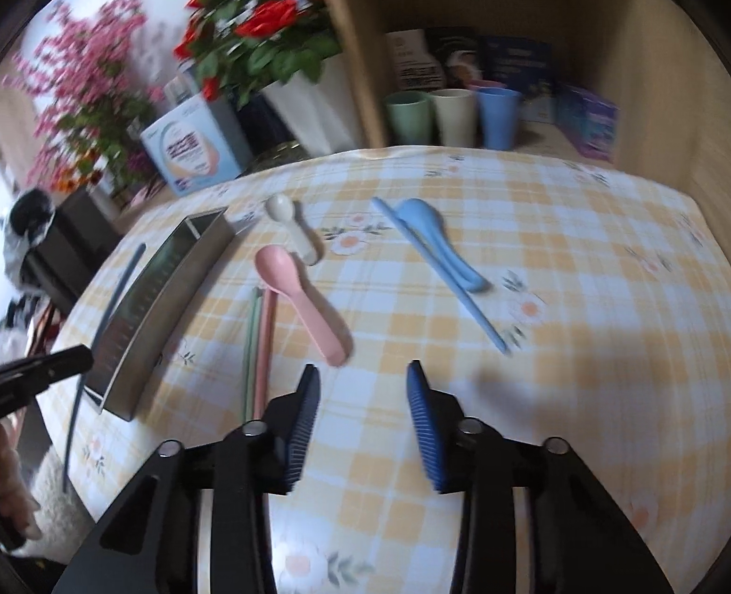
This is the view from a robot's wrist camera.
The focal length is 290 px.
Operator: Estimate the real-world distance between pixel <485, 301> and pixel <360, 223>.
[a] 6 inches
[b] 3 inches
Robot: [a]
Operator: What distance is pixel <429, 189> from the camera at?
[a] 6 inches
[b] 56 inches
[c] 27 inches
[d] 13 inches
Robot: [d]
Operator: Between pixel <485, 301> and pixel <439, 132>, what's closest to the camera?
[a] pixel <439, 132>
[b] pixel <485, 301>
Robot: [b]
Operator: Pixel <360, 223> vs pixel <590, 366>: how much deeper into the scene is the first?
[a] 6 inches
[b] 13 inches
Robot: [a]
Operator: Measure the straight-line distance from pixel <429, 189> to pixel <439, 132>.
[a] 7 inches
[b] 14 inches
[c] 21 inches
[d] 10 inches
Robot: [a]
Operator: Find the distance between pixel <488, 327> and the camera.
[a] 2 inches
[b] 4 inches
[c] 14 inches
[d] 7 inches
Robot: [d]
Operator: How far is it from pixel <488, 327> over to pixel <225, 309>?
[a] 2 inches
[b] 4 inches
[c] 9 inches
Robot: [c]
